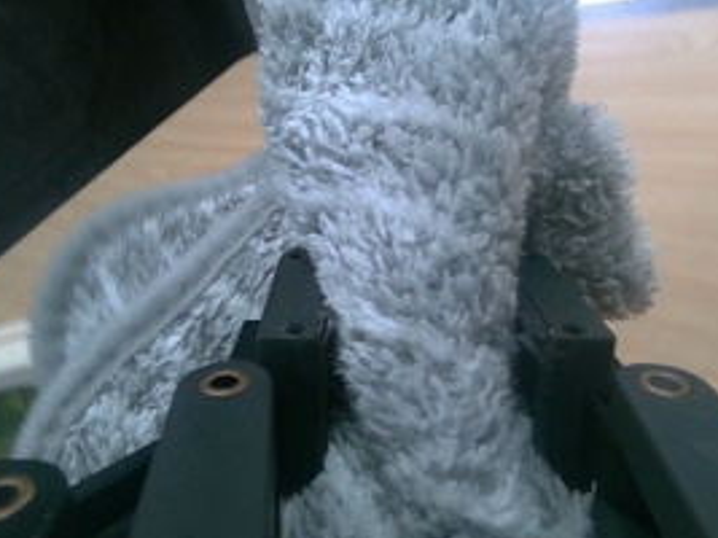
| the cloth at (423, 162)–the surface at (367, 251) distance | 1.5 cm. |
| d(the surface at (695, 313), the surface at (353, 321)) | 17.7 cm. |
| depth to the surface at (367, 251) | 8.3 cm. |
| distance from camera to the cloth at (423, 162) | 8.1 cm. |
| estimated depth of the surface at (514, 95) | 8.1 cm. |
